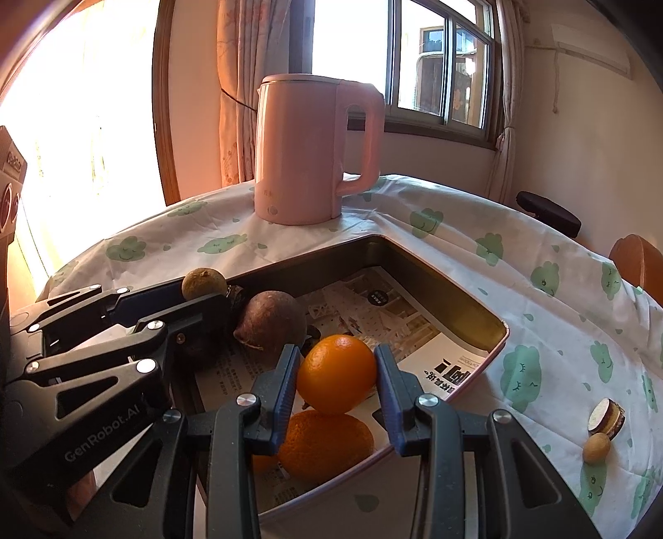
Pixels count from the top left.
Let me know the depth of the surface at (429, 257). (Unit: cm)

28.1 centimeters.

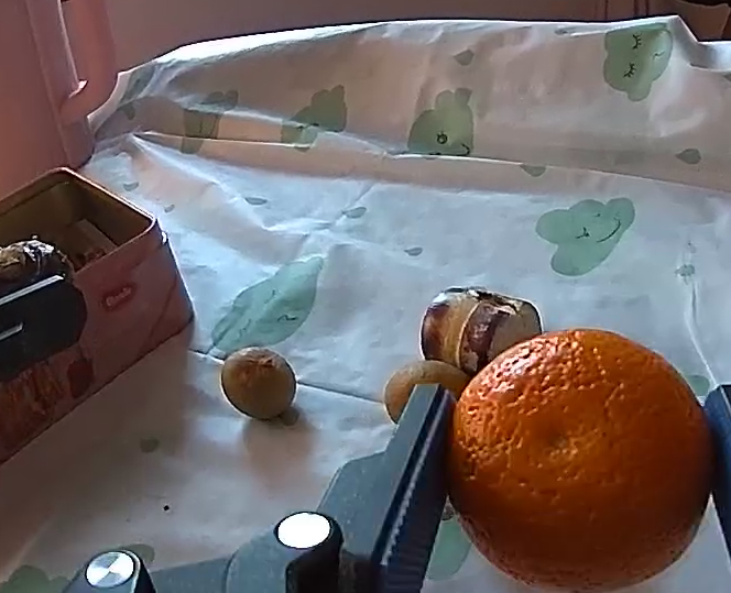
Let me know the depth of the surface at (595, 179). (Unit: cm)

33.2 centimeters.

